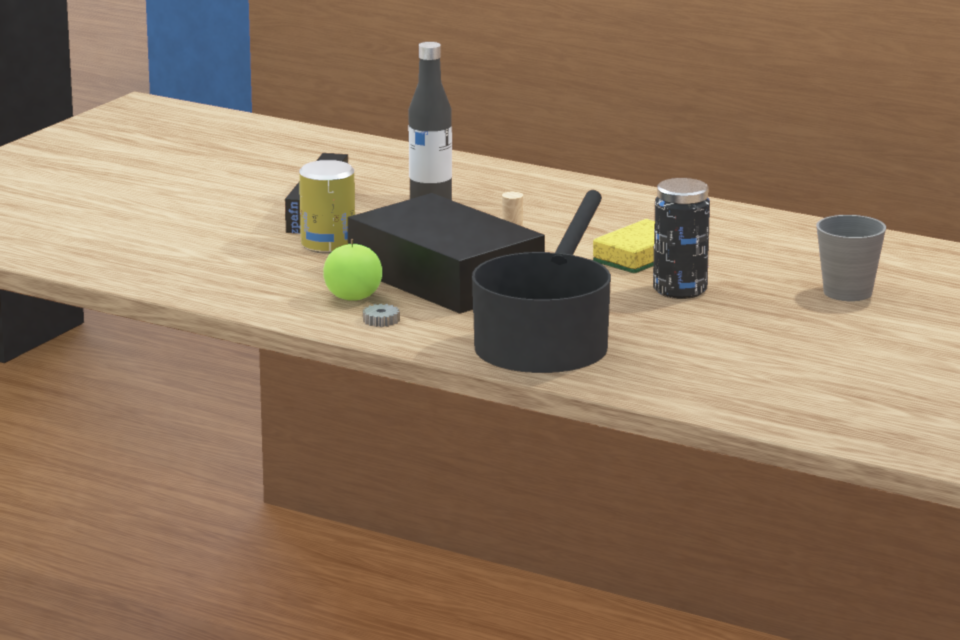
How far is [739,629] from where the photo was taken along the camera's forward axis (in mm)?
4757

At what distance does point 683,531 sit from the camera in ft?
15.635

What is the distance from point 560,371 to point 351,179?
1.717ft

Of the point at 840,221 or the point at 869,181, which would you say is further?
the point at 869,181

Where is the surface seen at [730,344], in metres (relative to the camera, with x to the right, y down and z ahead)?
(0.310, 0.030, 3.621)

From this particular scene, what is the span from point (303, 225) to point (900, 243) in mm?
808

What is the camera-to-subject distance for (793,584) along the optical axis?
468.8cm

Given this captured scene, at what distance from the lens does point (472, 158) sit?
431.2 cm

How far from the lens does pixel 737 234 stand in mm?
4000

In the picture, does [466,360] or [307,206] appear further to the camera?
[307,206]

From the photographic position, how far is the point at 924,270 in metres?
3.867

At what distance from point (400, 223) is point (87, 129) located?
0.810 m

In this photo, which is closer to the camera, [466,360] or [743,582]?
[466,360]

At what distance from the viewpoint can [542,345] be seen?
3521mm

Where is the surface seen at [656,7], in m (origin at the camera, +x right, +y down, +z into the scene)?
(0.271, -0.479, 4.484)

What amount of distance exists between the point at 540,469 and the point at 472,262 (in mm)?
1216

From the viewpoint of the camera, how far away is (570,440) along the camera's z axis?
189.95 inches
